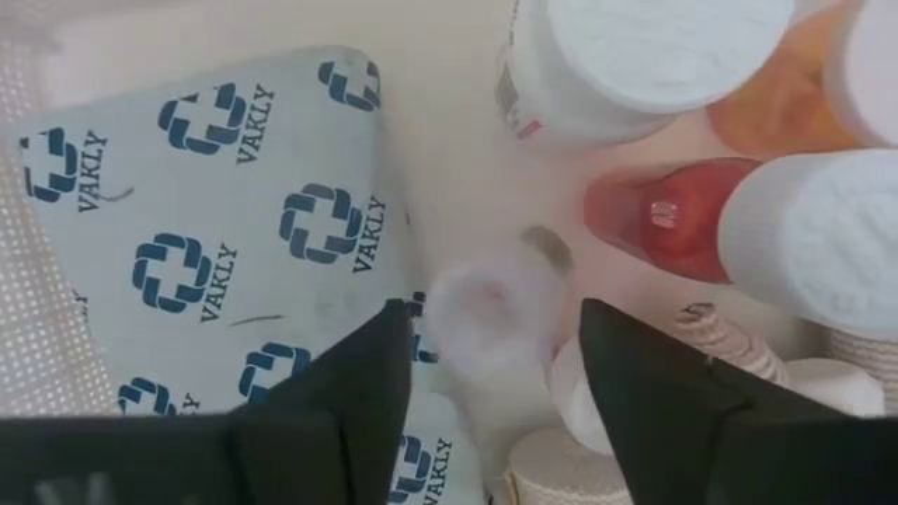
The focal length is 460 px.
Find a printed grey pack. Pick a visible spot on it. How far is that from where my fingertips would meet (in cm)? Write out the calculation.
Where the fingertips would meet: pixel (492, 329), depth ≈ 10.9 cm
Printed grey pack: pixel (211, 240), depth ≈ 14.0 cm
Ahead = object depth - fingertip depth = 14.0 - 10.9 = 3.1 cm
Right of the fingertips ≈ -8.3 cm
Down from the fingertips ≈ -2.2 cm
Total distance = √(ahead² + right² + down²) = √(3.1² + (-8.3)² + (-2.2)²) = 9.1 cm
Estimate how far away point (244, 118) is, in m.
0.136
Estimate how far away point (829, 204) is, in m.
0.077
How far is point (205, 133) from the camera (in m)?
0.135
